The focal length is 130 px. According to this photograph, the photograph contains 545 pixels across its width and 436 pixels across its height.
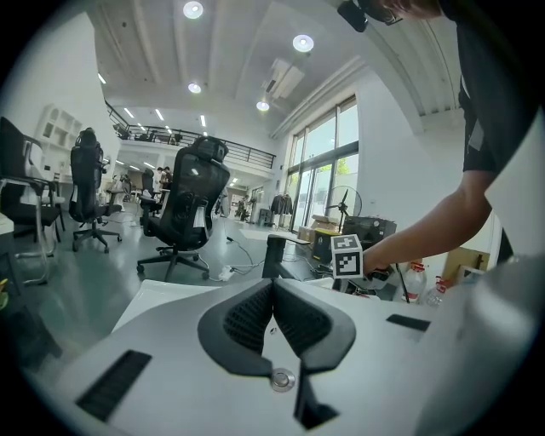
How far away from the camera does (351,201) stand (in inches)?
108.67

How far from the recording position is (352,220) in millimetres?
1704

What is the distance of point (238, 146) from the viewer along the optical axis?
19.550ft

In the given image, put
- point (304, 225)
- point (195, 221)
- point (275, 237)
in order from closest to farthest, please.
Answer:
point (275, 237)
point (195, 221)
point (304, 225)

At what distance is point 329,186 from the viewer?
3668 millimetres

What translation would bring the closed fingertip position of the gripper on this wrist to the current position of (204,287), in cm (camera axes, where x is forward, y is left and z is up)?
(18.8, 18.8, -13.8)

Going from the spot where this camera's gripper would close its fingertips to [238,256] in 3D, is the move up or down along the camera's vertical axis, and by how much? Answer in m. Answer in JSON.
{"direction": "down", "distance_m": 0.546}

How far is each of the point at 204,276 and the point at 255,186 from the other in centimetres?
710.7

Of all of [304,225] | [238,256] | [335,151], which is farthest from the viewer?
[304,225]

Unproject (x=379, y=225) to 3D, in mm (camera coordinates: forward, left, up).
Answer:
(1327, -1329, -111)

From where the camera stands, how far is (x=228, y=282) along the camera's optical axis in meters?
1.127

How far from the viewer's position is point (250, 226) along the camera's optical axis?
5327 mm

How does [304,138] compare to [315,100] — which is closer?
[315,100]

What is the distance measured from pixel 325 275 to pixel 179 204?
5.619 feet

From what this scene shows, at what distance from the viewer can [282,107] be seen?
188.81 inches

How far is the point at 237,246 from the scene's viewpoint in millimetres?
2300

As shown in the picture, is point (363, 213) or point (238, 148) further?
point (238, 148)

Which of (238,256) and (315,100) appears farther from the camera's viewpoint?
(315,100)

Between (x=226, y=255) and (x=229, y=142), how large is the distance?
5959 millimetres

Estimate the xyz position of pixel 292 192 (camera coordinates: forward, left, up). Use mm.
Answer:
(5599, -906, 1077)

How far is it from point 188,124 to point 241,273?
7.640 metres

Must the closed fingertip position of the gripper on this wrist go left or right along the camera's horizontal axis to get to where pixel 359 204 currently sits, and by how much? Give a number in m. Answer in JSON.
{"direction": "right", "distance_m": 1.760}

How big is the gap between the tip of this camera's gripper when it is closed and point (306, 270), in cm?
193.3

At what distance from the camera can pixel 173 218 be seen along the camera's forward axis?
77.0cm

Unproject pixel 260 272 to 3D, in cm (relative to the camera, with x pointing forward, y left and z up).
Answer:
(148.4, 14.4, -67.7)

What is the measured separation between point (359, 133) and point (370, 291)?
3.256 m

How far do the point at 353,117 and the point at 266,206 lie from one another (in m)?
5.298
